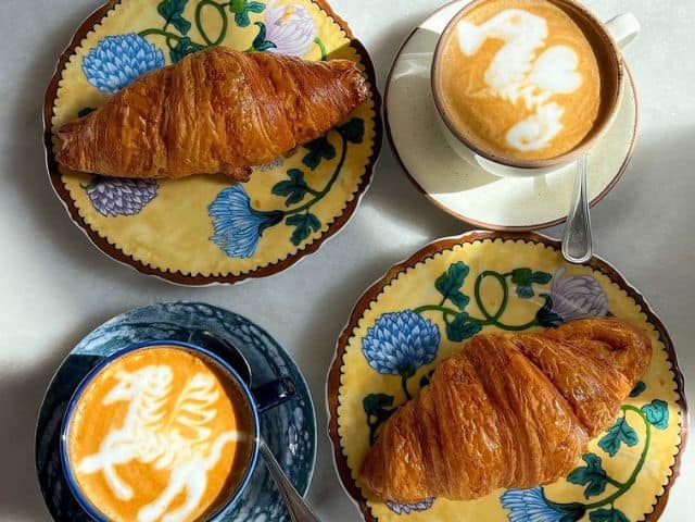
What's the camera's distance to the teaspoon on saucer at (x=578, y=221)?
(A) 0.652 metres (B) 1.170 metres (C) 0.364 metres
(A) 0.652 metres
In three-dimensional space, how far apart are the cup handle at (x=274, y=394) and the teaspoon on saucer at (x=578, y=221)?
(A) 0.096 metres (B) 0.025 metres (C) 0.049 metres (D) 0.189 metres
(D) 0.189 metres
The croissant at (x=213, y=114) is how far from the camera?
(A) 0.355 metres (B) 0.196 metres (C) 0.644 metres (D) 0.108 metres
(C) 0.644 metres
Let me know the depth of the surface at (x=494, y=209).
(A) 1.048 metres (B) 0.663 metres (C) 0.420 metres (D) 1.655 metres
(B) 0.663 metres
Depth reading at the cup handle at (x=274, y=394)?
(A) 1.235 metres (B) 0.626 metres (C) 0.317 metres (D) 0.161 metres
(B) 0.626 metres
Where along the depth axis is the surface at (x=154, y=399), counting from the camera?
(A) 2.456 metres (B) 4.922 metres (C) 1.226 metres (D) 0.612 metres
(D) 0.612 metres
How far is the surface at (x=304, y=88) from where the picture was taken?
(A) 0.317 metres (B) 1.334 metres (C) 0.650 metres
(C) 0.650 metres
